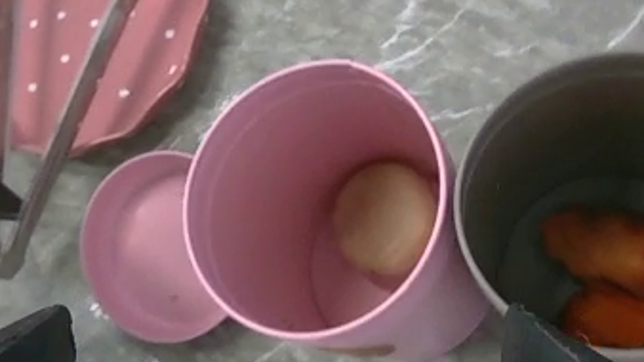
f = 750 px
Q1. How far does the TCP still need to travel forward to reach the level of the grey container at [635, 132]?
1: 3 inches 2: 6 inches
A1. 2: 6 inches

Q2. how much further forward from the gripper tips to the lid at [145, 282]
1: 8 inches 2: 16 inches
A2. 1: 8 inches

Q3. Teleop check — nudging the hand 10 inches forward, would it still be short of the pink container at [277, 159]?
1: No 2: Yes
A3. 1: No

Q4. to reach the grey container at [635, 132] do the jaws go right?
1: Yes 2: No
A4. 1: Yes

Q5. Left of the end effector or right of it, where's the pink container at [277, 159]?
1: right 2: left
A5. 2: left

